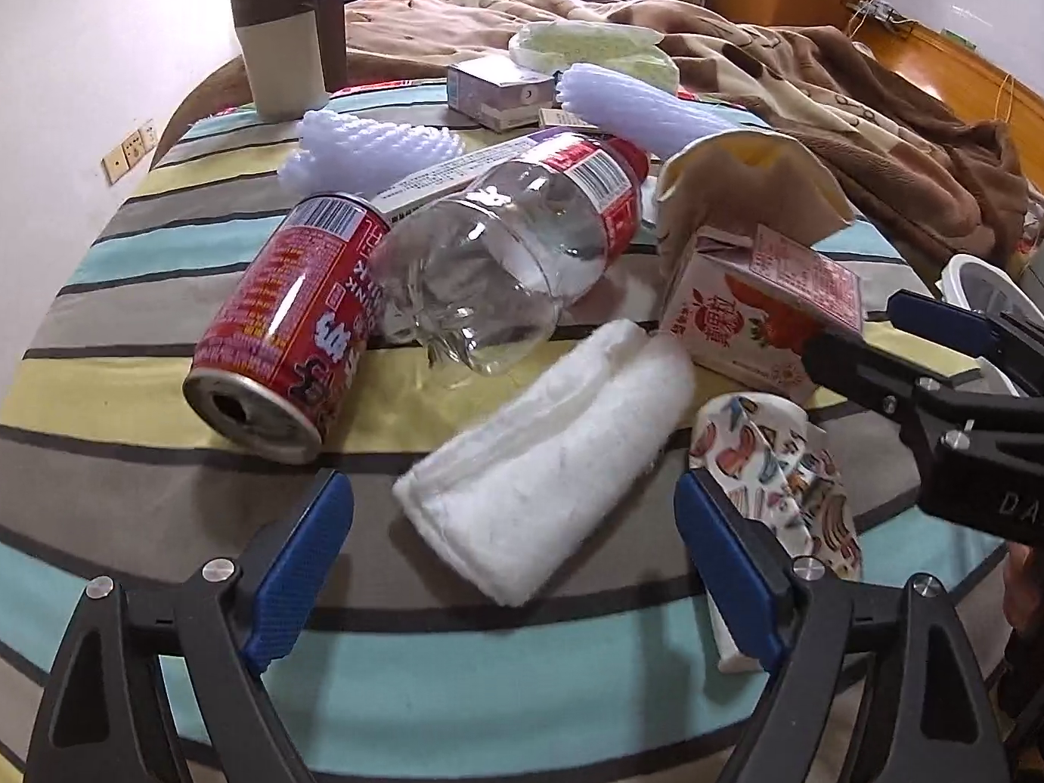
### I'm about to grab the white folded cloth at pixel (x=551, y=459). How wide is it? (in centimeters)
about 4 centimeters

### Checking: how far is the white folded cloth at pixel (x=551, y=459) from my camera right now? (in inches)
about 5 inches

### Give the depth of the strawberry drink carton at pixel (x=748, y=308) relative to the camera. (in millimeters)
about 144 millimeters

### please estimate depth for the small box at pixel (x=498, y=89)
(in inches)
about 11 inches

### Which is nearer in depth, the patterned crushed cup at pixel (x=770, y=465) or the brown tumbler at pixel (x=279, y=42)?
the patterned crushed cup

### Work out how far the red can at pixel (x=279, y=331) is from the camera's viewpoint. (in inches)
about 5 inches

